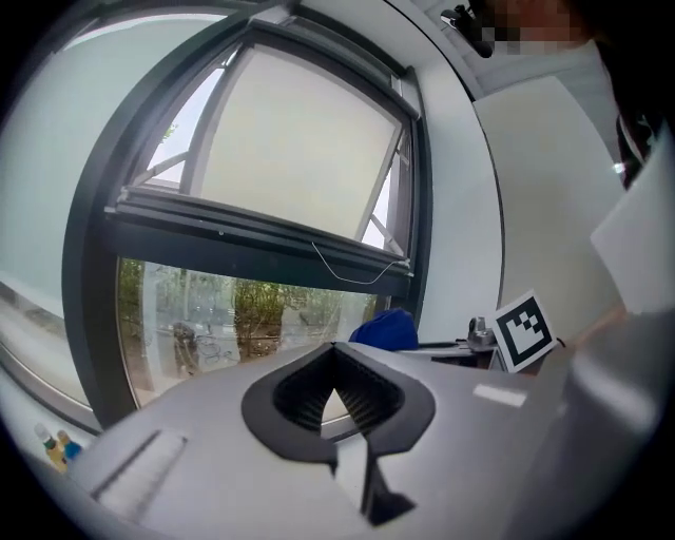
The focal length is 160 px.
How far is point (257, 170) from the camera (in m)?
0.477
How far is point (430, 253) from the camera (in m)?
0.555
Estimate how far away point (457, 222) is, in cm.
47.4
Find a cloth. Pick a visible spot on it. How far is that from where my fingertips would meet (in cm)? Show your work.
Where the fingertips would meet: at (346, 341), depth ~ 11.0 cm
Cloth: at (385, 329), depth ~ 19.9 cm
Ahead = object depth - fingertip depth = 19.9 - 11.0 = 8.9 cm
Right of the fingertips ~ 5.8 cm
Down from the fingertips ~ 2.8 cm
Total distance = sqrt(ahead**2 + right**2 + down**2) = sqrt(8.9**2 + 5.8**2 + 2.8**2) = 11.0 cm
